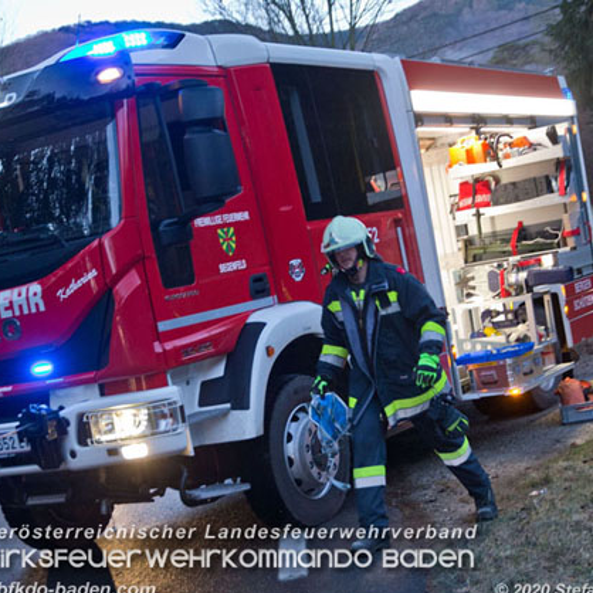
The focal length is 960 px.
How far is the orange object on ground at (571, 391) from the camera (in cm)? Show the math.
Opposite edges: (556, 391), (584, 391)
Real span ≈ 24.9 cm
Span in the image = 584 - 556 = 28 px
Distance = focal length · real span / span in the image = 960 · 24.9 / 28 = 853.7 cm
